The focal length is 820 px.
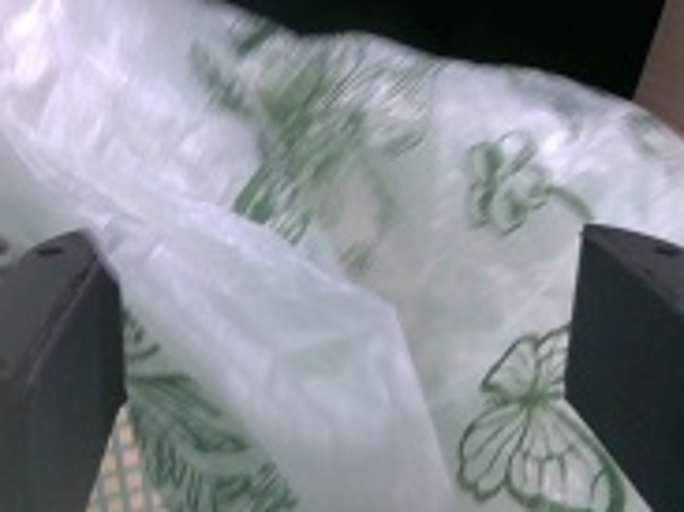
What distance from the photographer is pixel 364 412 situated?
0.137 metres

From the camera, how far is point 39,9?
179 millimetres

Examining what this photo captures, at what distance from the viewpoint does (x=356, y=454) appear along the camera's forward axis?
0.439ft

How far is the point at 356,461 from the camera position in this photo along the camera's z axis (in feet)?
0.438

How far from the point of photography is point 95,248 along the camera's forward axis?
0.099m

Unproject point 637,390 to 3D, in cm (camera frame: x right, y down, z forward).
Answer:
(3.4, 1.5, 9.8)

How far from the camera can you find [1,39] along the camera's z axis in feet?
0.570

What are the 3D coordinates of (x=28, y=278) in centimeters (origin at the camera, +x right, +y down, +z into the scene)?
(-3.5, 0.2, 8.8)

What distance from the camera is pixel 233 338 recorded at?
5.13 inches

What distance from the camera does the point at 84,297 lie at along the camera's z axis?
8.7cm

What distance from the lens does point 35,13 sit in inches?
7.03
